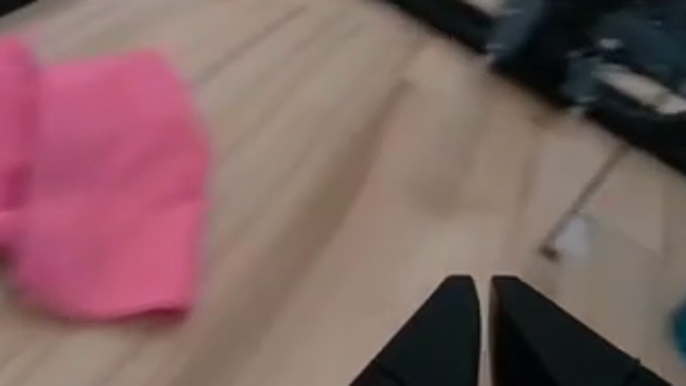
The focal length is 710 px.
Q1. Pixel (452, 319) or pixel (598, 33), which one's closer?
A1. Pixel (452, 319)

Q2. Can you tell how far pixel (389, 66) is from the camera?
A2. 665 mm

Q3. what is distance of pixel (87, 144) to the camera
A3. 408 mm

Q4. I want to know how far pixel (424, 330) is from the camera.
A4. 83 mm

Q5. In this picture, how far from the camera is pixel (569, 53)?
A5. 690 mm

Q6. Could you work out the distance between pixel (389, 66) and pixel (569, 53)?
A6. 187 mm

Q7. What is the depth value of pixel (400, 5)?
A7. 755 mm

